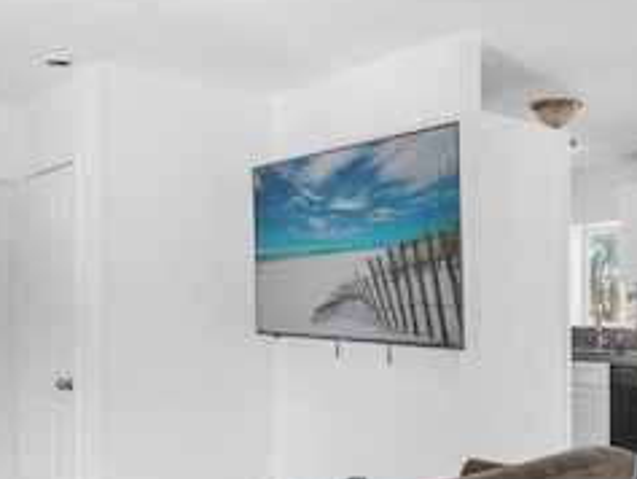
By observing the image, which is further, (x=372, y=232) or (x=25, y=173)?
(x=25, y=173)

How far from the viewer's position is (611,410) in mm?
5854

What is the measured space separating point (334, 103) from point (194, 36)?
34.1 inches

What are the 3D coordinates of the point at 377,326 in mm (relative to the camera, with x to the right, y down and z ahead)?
(288, 413, 3721)

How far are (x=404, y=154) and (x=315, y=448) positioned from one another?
68.3 inches

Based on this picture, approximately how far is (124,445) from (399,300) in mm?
1631

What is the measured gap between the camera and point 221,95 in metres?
4.64

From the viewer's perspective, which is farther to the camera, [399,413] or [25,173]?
[25,173]

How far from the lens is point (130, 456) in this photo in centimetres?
414

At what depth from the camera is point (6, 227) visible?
5.17 meters

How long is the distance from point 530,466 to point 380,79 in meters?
2.28

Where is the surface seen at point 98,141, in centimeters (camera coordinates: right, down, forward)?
(-107, -47, 423)

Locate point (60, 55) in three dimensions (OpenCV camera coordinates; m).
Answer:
(-1.20, -0.85, 4.11)

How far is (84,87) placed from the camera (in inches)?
173

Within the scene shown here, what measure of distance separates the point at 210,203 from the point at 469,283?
1.74 m

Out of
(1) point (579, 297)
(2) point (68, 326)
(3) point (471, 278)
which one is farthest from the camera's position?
(1) point (579, 297)

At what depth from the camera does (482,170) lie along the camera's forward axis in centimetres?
354

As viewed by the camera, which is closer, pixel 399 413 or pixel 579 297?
pixel 399 413

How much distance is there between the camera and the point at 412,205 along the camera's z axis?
352cm

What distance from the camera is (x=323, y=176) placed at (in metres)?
4.04

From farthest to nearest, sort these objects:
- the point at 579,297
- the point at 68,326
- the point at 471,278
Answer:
1. the point at 579,297
2. the point at 68,326
3. the point at 471,278

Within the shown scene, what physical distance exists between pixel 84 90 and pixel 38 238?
967 mm

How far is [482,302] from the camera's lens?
11.3 feet
